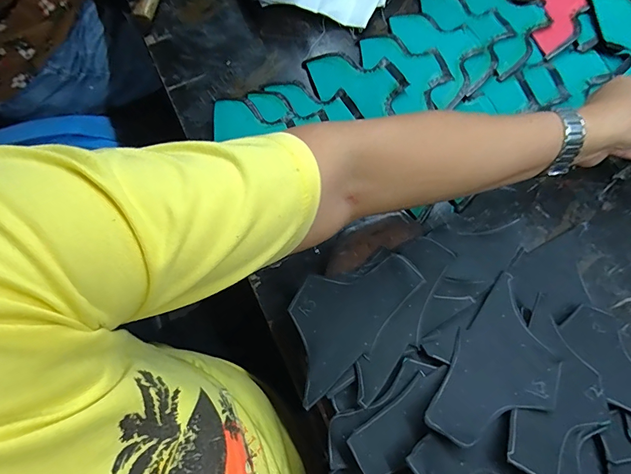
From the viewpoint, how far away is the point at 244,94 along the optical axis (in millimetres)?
483

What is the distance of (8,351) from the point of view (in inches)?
5.37

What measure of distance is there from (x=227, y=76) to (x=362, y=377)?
38.6 centimetres

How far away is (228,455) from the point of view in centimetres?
23.7

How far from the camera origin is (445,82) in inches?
17.14

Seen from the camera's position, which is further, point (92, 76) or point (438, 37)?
point (92, 76)

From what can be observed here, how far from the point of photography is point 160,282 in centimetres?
19.2

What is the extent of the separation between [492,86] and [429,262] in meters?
0.236

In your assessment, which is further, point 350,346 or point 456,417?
point 350,346

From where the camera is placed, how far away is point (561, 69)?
0.449 metres

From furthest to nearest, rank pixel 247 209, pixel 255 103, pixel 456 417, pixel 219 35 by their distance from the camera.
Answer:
pixel 219 35
pixel 255 103
pixel 456 417
pixel 247 209

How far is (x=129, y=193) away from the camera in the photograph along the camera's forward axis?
0.176m

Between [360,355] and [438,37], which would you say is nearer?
[360,355]

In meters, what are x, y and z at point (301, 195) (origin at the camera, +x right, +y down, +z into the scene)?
(-0.008, -0.025, 0.241)

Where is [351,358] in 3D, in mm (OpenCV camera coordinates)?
(30, 101, 330)

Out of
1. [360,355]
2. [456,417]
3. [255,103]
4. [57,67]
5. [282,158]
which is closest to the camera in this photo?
[282,158]

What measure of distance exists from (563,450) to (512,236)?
0.170 metres

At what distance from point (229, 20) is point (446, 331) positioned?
1.526 ft

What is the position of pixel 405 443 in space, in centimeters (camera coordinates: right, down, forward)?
(6.9, 15.8, 30.4)

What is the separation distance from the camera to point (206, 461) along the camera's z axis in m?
0.222

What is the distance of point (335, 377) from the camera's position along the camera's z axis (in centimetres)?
32.3

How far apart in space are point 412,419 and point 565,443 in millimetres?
116

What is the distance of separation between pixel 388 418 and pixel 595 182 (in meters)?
0.334
